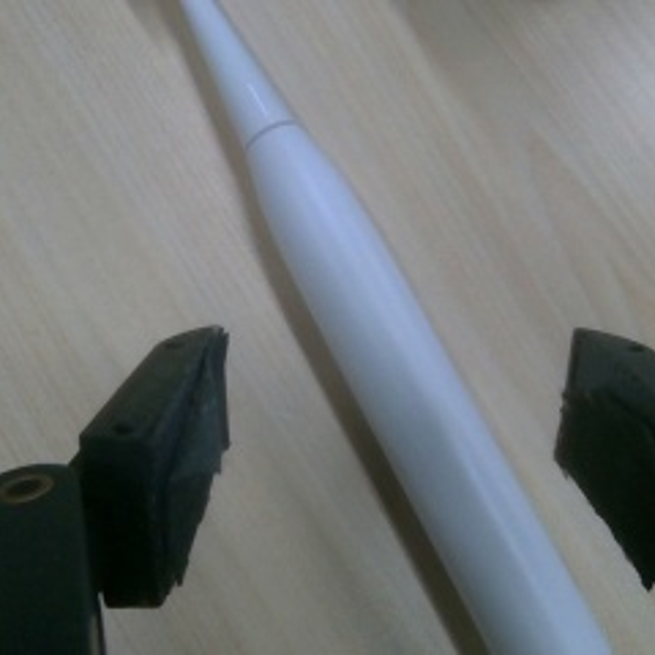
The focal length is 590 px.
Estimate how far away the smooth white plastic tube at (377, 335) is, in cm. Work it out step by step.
Real size ≈ 2.4 cm
Edge pixels: (336, 358), (422, 311)
Size in pixels = sqrt((422 - 336)^2 + (358 - 311)^2) = 98 px
Depth = focal length * real size / size in pixels = 590 * 2.4 / 98 = 14.4 cm
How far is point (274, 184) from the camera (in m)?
0.150
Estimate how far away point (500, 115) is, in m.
0.189
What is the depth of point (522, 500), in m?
0.139
